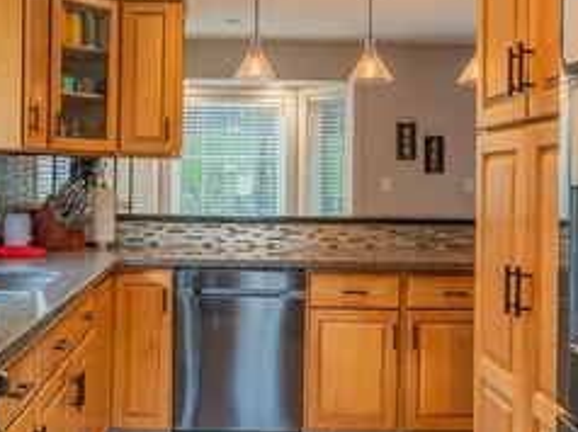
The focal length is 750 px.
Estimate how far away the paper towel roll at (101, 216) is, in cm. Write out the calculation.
Edges: (104, 185), (102, 248)
True span ≈ 34.1 cm
Span in pixels = √((104 − 102)² + (248 − 185)²) = 63 px
Depth = focal length × true span ÷ span in pixels = 750 × 34.1 ÷ 63 = 406.0 cm
